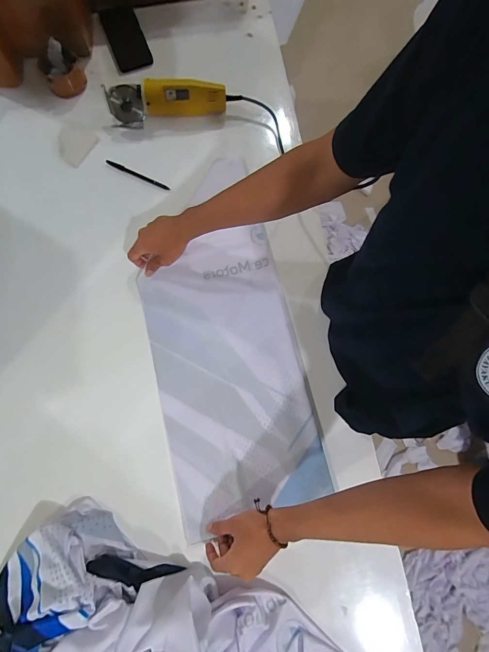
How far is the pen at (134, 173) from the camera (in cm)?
65.5
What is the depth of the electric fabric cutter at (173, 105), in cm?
66.9
